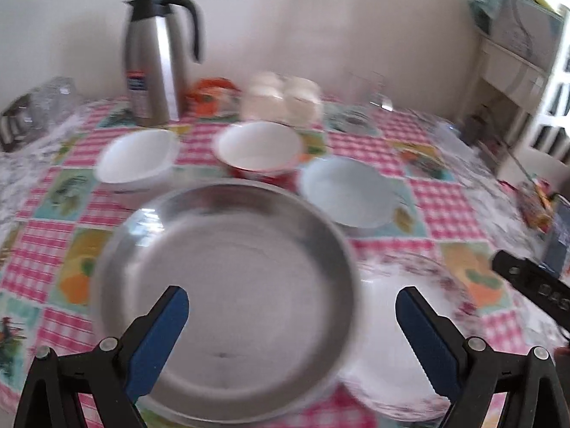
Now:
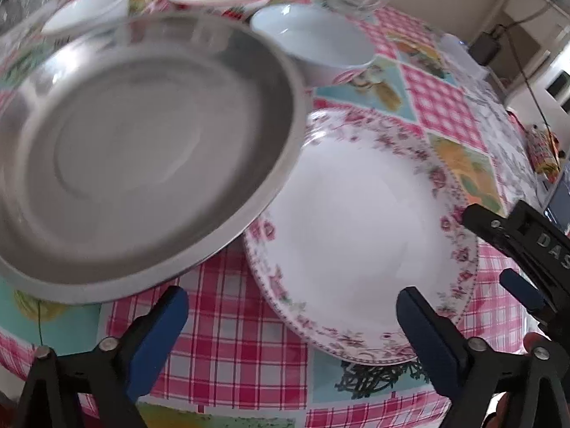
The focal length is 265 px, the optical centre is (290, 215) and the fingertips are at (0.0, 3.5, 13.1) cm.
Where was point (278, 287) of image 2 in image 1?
[359, 388]
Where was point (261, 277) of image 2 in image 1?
[347, 386]
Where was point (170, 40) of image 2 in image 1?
[240, 210]
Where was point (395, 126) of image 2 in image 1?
[414, 253]
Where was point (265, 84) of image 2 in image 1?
[331, 262]
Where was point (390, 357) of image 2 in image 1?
[431, 413]
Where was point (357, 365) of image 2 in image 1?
[411, 422]
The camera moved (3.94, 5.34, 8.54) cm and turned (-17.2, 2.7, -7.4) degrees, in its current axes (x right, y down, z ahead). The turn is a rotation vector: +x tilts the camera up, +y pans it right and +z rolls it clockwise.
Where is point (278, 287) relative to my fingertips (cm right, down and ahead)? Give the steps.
In image 1: (359, 388)
Lens distortion: too large to triangulate
Estimated depth ≈ 13.9 cm
Right of the camera = (x − centre x) × depth / focal length = (278 − 290) × 13.9 / 265 = -0.6 cm
Down from the camera = (y − centre y) × depth / focal length = (287 − 215) × 13.9 / 265 = 3.8 cm
From the fingertips = (right, down, depth) − fingertips = (-0.6, 3.8, 13.9) − (0.0, 3.5, 13.1) = (-0.6, 0.3, 0.8) cm
Between the fingers? maybe
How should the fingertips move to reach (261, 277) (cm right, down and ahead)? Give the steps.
In image 1: (347, 386)
Lens distortion: too large to triangulate
Estimated depth ≈ 12.7 cm
Right of the camera = (x − centre x) × depth / focal length = (261 − 290) × 12.7 / 265 = -1.4 cm
Down from the camera = (y − centre y) × depth / focal length = (277 − 215) × 12.7 / 265 = 3.0 cm
From the fingertips = (right, down, depth) − fingertips = (-1.4, 3.0, 12.7) − (0.0, 3.5, 13.1) = (-1.4, -0.5, -0.4) cm
Between the fingers? yes
